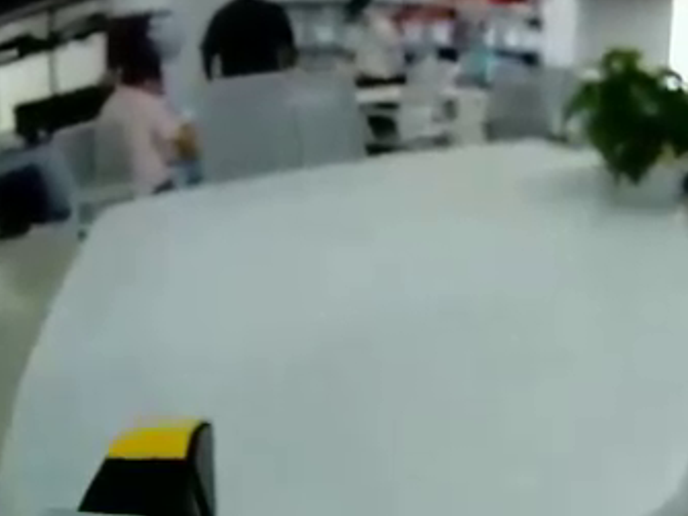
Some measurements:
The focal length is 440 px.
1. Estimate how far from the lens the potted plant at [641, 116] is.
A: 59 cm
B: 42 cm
A
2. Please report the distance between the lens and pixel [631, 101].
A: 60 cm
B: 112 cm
A
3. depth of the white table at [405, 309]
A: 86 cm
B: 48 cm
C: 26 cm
B
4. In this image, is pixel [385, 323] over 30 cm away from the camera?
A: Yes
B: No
A
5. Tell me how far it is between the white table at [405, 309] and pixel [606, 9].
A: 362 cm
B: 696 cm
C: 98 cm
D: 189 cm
B
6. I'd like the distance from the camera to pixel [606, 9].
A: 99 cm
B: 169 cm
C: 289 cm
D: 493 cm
D
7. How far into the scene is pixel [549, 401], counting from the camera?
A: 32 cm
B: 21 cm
A
